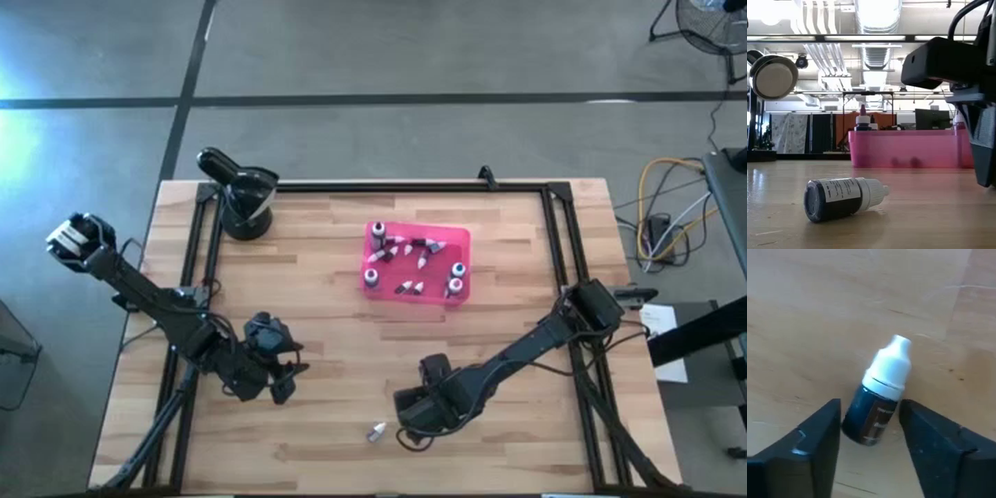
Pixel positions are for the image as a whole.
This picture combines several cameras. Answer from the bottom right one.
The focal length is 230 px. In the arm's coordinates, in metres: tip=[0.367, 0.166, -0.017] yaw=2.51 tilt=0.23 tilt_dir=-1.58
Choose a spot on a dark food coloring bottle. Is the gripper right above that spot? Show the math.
Dark food coloring bottle: at (873, 411)
Spot straight below the gripper: (877, 411)
Offset right in the picture ≈ -0.001 m
Offset up in the picture ≈ 0.008 m
Picture right, in the arm's axes = (cos(yaw), sin(yaw)) = (cos(2.51), sin(2.51)) = (-0.807, 0.590)
Picture up, in the arm's axes = (-sin(yaw), cos(yaw)) = (-0.590, -0.807)
Move = offset right × picture right + offset up × picture up = -0.001 × (-0.807, 0.590) + 0.008 × (-0.590, -0.807) = (-0.004, -0.007) m
New position = tip + move = (0.367, 0.166) + (-0.004, -0.007) = (0.363, 0.159) m
Distance to move = √((-0.004)² + (-0.007)²) = 0.008 m
Lined up (within 0.02 m)? 0.008 < 0.02, so yes
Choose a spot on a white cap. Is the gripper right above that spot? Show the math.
White cap: at (891, 362)
Spot straight below the gripper: (877, 411)
Offset right in the picture ≈ 0.006 m
Offset up in the picture ≈ 0.026 m
Picture right, in the arm's axes = (cos(yaw), sin(yaw)) = (cos(2.51), sin(2.51)) = (-0.807, 0.590)
Picture up, in the arm's axes = (-sin(yaw), cos(yaw)) = (-0.590, -0.807)
Move = offset right × picture right + offset up × picture up = 0.006 × (-0.807, 0.590) + 0.026 × (-0.590, -0.807) = (-0.020, -0.017) m
New position = tip + move = (0.367, 0.166) + (-0.020, -0.017) = (0.347, 0.149) m
Distance to move = √((-0.020)² + (-0.017)²) = 0.026 m
Lined up (within 0.02 m)? 0.026 ≥ 0.02, so no
